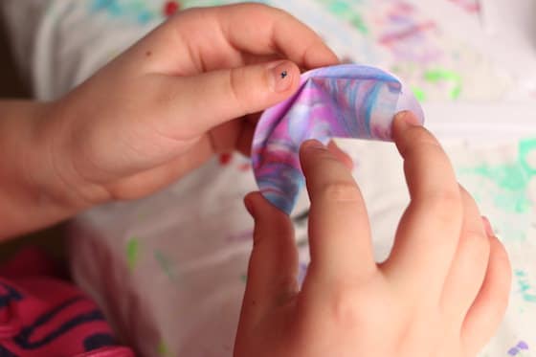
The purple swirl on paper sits 0.353 metres from the camera.
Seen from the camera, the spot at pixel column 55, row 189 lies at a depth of 0.405 metres.
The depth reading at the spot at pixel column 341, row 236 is 0.288 metres.
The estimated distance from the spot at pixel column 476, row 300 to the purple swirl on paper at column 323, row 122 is 0.084 metres.
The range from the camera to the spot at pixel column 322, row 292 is 0.287 metres.
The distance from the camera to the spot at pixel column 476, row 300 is 0.313 metres.
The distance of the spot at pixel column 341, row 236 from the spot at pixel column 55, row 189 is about 0.159 metres.
